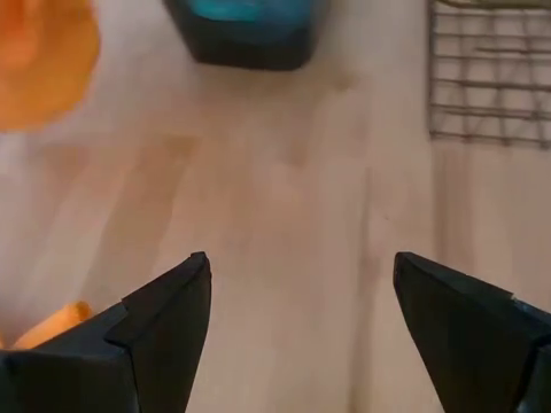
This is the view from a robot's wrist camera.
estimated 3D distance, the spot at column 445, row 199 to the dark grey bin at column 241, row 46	21 cm.
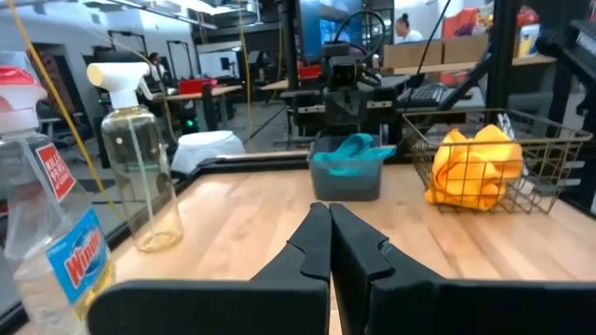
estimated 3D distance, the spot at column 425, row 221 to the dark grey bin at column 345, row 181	15 cm.
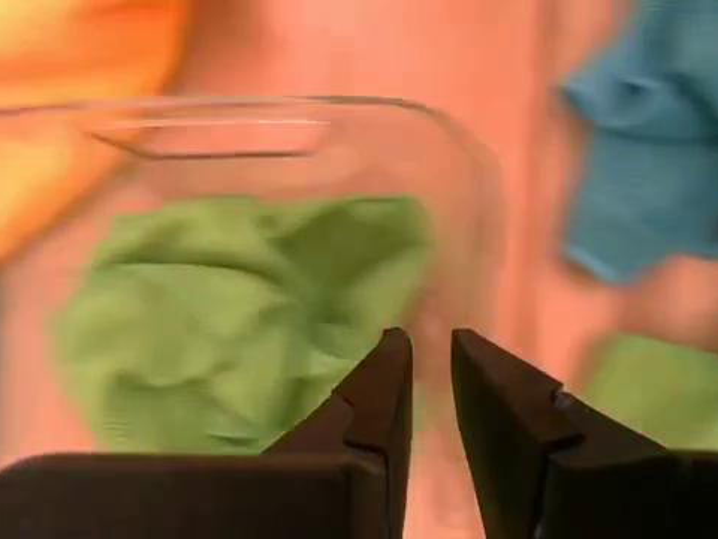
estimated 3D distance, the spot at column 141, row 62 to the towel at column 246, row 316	13 cm.
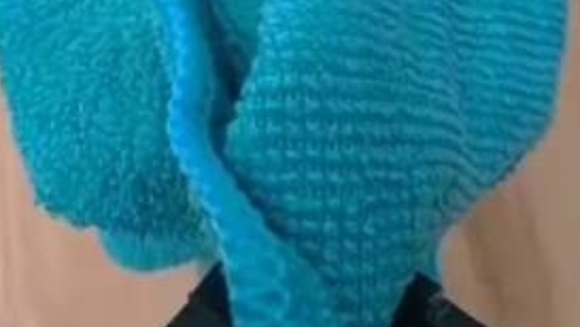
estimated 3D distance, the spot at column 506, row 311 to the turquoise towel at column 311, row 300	17 cm.
